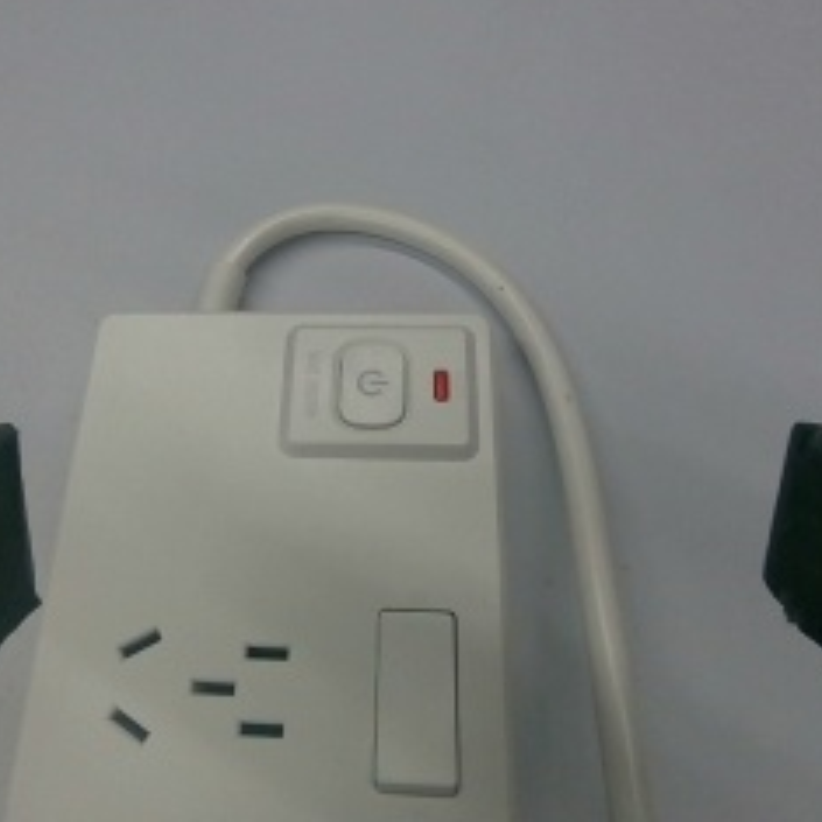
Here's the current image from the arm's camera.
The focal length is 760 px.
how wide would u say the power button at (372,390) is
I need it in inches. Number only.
0.5
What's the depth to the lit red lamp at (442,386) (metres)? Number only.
0.149
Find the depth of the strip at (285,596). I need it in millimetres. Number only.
137
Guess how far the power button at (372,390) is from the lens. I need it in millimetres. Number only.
150
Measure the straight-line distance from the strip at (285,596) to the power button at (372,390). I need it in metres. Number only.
0.043
